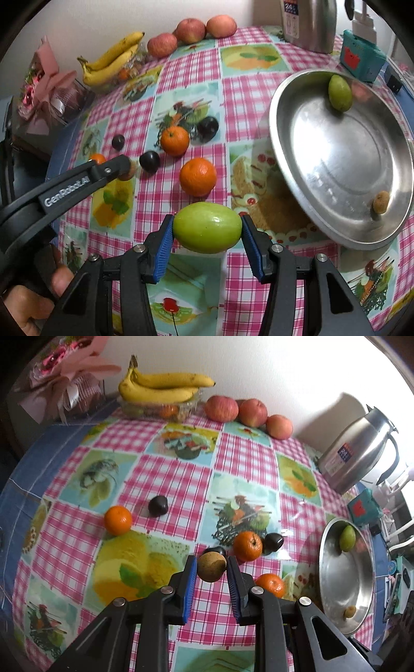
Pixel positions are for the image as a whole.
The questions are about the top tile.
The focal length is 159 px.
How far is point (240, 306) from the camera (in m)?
0.121
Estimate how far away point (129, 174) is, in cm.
17.1
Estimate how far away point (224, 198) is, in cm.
16.9
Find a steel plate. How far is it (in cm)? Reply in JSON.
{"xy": [284, 145], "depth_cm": 14.7}
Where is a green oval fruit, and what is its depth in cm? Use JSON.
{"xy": [207, 227], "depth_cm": 9.9}
